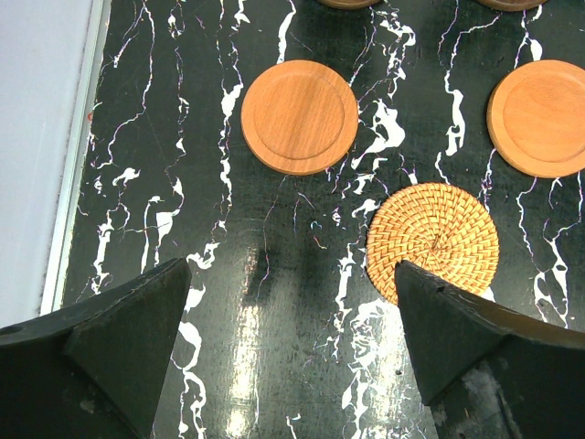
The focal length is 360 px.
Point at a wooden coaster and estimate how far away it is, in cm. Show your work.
Pixel: (299, 107)
Edge pixels: (241, 117), (357, 117)
Size in the image = 357 - 241 = 116 px
True size ~ 8.9 cm
Depth = focal length * true size / size in the image = 360 * 8.9 / 116 = 27.6 cm
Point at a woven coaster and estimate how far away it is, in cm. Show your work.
Pixel: (431, 224)
Edge pixels: (367, 249), (496, 233)
Size in the image = sqrt((496 - 367)**2 + (249 - 233)**2) = 130 px
True size ~ 9.6 cm
Depth = focal length * true size / size in the image = 360 * 9.6 / 130 = 26.6 cm
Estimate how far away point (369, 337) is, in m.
0.27
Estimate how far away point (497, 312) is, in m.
0.09
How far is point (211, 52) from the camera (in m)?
0.29
